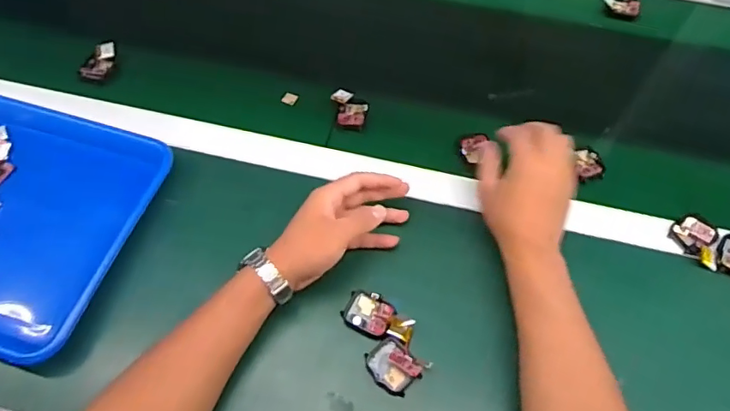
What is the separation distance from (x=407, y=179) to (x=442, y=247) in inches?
3.31

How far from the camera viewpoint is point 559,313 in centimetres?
43.6

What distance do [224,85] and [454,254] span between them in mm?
412

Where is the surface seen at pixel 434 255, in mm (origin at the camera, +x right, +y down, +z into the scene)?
(68, 49, 511)

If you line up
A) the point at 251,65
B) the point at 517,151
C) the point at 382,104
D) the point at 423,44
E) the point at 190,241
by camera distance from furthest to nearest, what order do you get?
1. the point at 423,44
2. the point at 251,65
3. the point at 382,104
4. the point at 190,241
5. the point at 517,151

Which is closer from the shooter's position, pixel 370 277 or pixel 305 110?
pixel 370 277

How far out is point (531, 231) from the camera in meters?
0.475

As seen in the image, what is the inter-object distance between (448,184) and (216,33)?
1.263ft

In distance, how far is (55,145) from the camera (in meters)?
0.586

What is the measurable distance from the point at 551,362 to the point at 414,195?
20.5cm

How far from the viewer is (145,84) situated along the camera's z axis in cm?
65.4

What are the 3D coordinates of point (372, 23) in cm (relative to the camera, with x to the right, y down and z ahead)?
(1.1, -27.2, 78.1)

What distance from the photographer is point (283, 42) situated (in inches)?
29.45

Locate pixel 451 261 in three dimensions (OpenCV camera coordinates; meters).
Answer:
(0.084, 0.054, 0.504)

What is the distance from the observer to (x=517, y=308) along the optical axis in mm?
463

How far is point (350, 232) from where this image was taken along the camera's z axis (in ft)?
1.574

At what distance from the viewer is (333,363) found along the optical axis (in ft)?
1.537

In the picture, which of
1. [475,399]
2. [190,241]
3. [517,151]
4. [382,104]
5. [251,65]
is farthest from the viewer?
[251,65]

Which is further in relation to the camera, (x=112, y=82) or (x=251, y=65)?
(x=251, y=65)

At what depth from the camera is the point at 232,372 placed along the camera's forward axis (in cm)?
45.1

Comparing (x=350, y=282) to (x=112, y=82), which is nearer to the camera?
(x=350, y=282)

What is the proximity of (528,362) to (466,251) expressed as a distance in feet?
0.387

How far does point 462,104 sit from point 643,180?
31.0 centimetres
